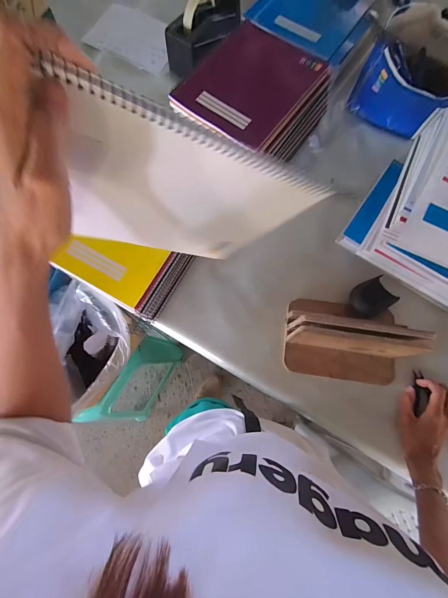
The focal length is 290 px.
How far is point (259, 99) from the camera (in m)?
0.546
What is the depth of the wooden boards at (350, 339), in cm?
49.4
